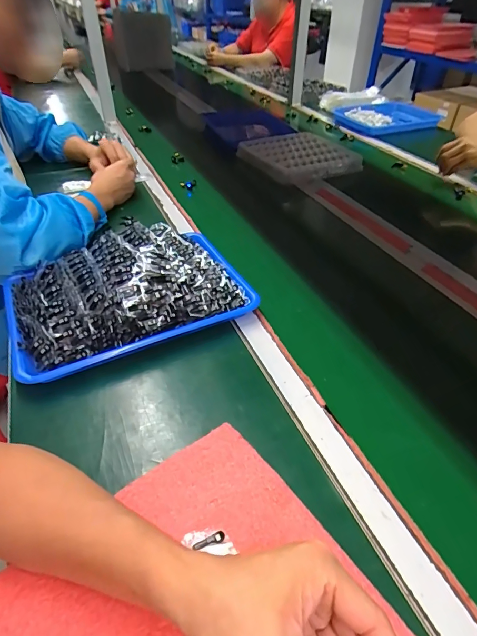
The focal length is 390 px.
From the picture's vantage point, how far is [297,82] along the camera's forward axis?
1446 mm

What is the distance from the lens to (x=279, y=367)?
51.2 cm

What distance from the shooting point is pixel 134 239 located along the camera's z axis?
0.607 metres

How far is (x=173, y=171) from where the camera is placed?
1.093 m

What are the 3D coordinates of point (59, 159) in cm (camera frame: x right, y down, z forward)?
(-47.1, -41.8, 102.4)

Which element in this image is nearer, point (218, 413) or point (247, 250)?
point (218, 413)

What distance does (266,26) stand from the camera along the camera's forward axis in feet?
6.399

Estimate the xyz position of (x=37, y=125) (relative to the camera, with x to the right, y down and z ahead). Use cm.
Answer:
(-51.8, -49.6, 100.0)

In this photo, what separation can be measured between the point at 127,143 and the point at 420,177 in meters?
0.834

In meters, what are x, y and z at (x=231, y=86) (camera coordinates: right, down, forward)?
(-0.031, -1.088, 1.825)

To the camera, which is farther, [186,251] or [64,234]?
[64,234]

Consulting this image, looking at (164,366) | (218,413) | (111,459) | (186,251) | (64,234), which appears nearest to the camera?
(111,459)

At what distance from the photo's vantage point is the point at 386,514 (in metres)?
0.375

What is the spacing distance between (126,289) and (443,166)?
842 millimetres

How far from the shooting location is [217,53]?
6.617 ft

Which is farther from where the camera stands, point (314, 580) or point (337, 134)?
point (337, 134)

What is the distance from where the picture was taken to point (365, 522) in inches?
14.52

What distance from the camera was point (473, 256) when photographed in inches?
50.01

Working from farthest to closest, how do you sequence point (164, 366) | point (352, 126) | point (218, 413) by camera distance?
point (352, 126)
point (164, 366)
point (218, 413)

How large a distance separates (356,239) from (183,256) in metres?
1.616

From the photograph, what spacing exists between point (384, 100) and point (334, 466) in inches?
56.03

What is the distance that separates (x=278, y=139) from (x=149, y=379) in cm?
86.4

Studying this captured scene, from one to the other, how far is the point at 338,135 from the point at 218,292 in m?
0.987
